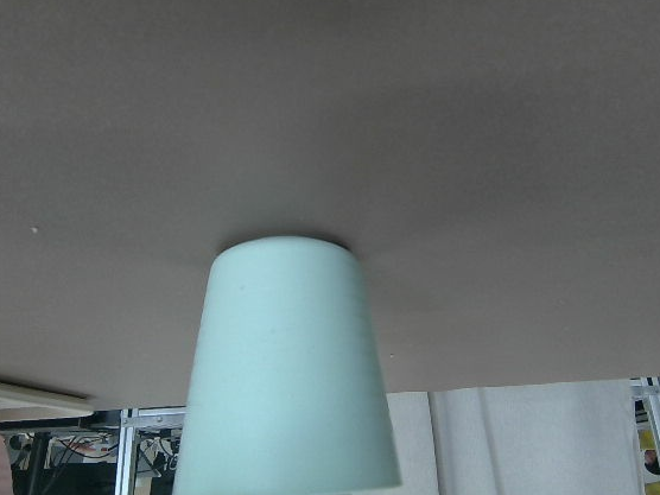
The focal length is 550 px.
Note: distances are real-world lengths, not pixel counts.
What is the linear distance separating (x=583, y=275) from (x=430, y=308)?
79 millimetres

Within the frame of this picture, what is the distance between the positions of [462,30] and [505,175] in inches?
2.58

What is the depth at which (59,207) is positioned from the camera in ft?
0.549

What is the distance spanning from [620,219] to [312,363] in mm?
123

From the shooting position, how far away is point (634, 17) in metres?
0.106

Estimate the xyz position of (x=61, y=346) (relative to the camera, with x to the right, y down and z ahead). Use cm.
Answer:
(-16.3, 6.0, 33.7)

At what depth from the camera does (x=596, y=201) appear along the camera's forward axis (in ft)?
0.602

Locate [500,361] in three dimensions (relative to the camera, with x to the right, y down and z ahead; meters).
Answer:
(0.148, 0.099, 0.481)

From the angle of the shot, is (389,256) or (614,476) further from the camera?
(614,476)

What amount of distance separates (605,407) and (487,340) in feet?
3.034

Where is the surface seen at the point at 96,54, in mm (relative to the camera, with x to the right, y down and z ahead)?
(-46, -38, 108)

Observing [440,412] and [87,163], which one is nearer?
[87,163]

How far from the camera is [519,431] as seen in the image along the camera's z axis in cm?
114.6

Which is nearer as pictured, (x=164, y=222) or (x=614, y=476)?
(x=164, y=222)

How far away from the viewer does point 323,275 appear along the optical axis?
0.189 metres

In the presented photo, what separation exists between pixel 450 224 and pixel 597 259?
0.086m

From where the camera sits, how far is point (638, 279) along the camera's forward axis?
271 mm

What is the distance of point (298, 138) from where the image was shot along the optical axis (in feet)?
0.457

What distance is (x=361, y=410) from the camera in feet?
0.551

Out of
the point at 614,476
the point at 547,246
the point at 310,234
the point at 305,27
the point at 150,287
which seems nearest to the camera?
the point at 305,27

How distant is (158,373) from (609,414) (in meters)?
1.030

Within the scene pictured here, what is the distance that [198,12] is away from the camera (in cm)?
9.9

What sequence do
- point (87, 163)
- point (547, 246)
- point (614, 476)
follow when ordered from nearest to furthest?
point (87, 163), point (547, 246), point (614, 476)
